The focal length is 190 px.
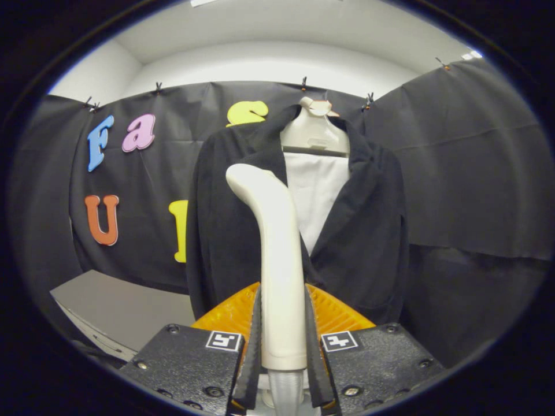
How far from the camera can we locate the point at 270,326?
0.089 meters

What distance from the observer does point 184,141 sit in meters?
0.710

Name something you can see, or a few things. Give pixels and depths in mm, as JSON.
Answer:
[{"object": "single white cloth panel", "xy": [322, 190], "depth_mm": 277}]

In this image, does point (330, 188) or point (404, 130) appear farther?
point (404, 130)

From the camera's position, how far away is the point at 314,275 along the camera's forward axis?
0.240 m

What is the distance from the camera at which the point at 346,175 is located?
0.923 feet

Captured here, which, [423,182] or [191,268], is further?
[423,182]

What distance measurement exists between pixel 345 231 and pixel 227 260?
181mm

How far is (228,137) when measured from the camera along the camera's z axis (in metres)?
0.285

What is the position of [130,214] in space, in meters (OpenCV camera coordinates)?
(-0.699, 0.029, 0.677)

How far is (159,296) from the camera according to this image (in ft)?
1.396

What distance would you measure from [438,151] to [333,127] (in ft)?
1.353

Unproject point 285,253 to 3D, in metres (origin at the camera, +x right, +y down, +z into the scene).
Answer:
(0.005, 0.034, 0.119)

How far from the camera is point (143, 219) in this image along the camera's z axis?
69.0 centimetres

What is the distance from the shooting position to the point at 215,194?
10.44 inches

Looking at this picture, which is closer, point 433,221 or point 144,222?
point 433,221

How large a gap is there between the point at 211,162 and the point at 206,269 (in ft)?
0.663

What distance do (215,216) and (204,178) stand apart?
73 millimetres
